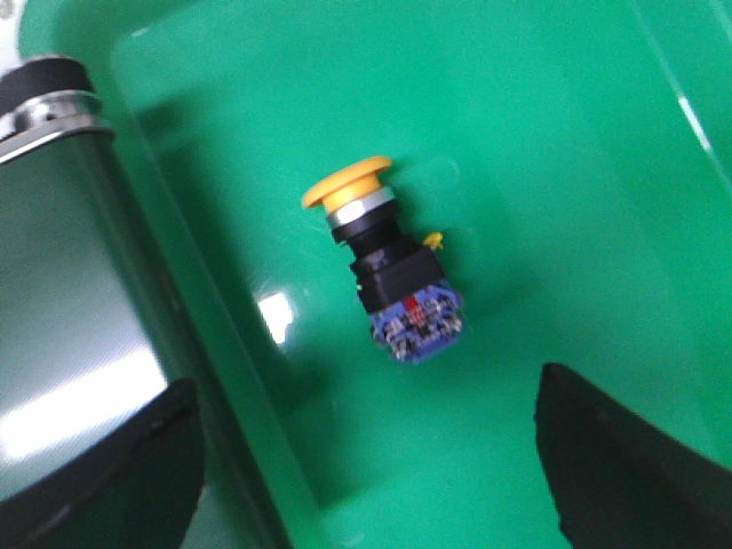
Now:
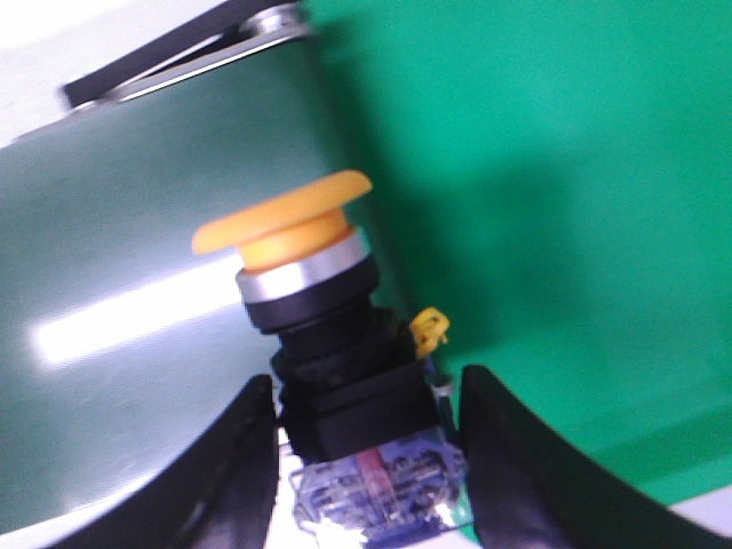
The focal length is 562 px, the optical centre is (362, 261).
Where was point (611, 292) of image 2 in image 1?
[514, 389]
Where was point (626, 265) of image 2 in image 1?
[527, 355]
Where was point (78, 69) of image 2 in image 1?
out of view
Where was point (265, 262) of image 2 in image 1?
moved
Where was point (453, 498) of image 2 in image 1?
moved
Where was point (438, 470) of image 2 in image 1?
moved
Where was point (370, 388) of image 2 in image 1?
moved
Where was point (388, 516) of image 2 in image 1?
moved
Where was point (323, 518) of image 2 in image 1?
moved
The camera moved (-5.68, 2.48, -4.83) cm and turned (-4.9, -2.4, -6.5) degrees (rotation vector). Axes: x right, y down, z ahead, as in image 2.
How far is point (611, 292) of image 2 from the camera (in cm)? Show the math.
In image 1: (514, 389)
Lens distortion: small
With the camera's turn undone = (514, 389) rotated by (4.9, 2.4, 6.5) degrees = (524, 358)
Disparity in x = 524 - 611 = -87 px
Pixels from centre = 524 - 362 = 162 px
Depth = (focal length * move right - pixels from centre * move ahead) / disparity = (562 * (-5.68) - 162 * (-4.83)) / (-87) = (-3192.16 - (-782.46)) / (-87) = -2409.7 / (-87) = 27.7 cm
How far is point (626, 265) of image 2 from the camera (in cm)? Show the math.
In image 1: (527, 355)
Lens distortion: small
With the camera's turn undone = (527, 355) rotated by (4.9, 2.4, 6.5) degrees = (542, 326)
Disparity in x = 542 - 626 = -84 px
Pixels from centre = 542 - 362 = 180 px
Depth = (focal length * move right - pixels from centre * move ahead) / disparity = (562 * (-5.68) - 180 * (-4.83)) / (-84) = (-3192.16 - (-869.4)) / (-84) = -2322.76 / (-84) = 27.7 cm
